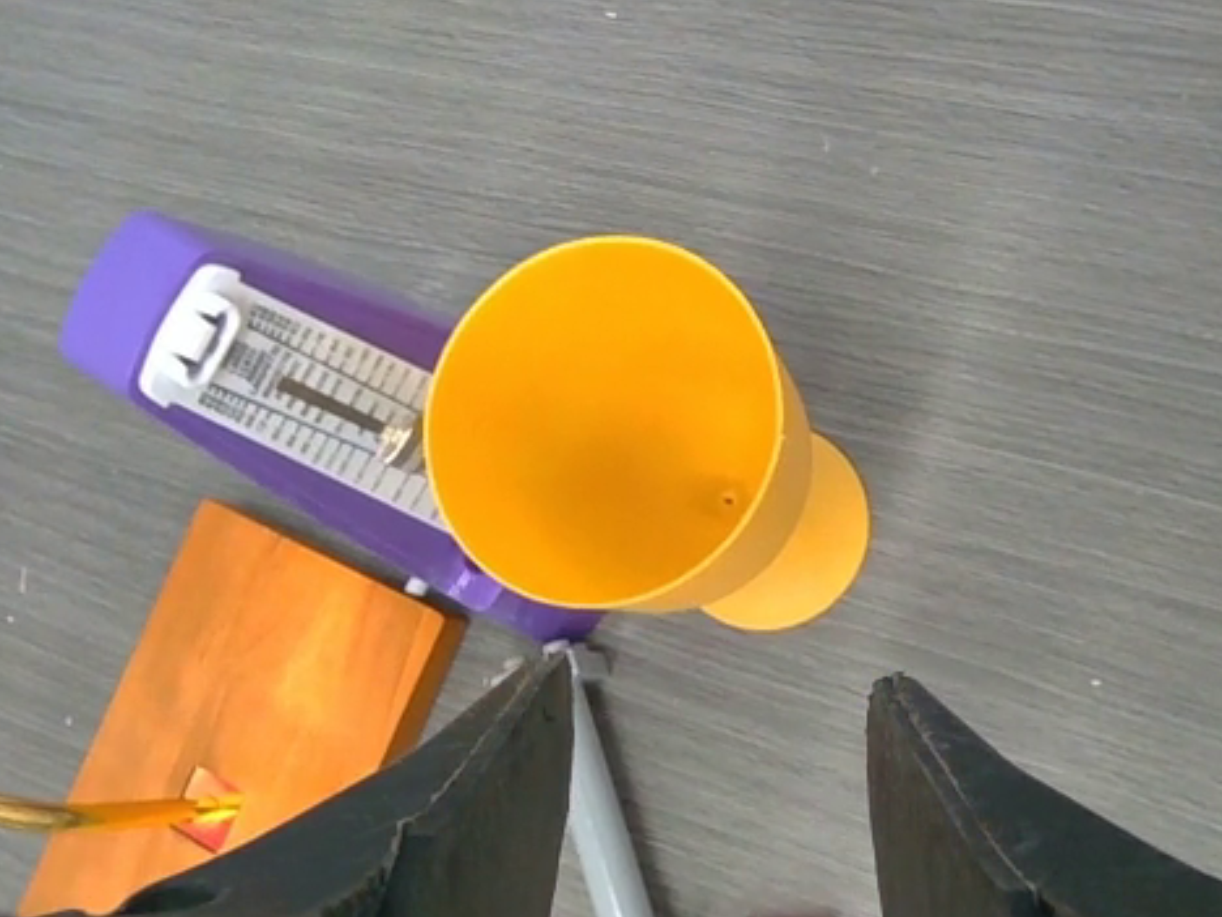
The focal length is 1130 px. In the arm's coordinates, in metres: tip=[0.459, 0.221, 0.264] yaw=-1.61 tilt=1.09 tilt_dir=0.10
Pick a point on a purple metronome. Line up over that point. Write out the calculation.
Purple metronome: at (272, 393)
Going straight down, the gripper lands at: (906, 752)
Offset right in the image ~ -0.131 m
Offset up in the image ~ 0.080 m
Image right, in the arm's axes = (cos(yaw), sin(yaw)) = (cos(-1.61), sin(-1.61)) = (-0.039, -0.999)
Image up, in the arm's axes = (-sin(yaw), cos(yaw)) = (0.999, -0.039)
Move = offset right * image right + offset up * image up = -0.131 * (-0.039, -0.999) + 0.080 * (0.999, -0.039) = (0.085, 0.128) m
Goal = tip + move = (0.459, 0.221) + (0.085, 0.128) = (0.544, 0.349) m
Length of the move = sqrt(0.085**2 + 0.128**2) = 0.154 m
Lined up before the move (within 0.02 m)? 0.154 >= 0.02, so no
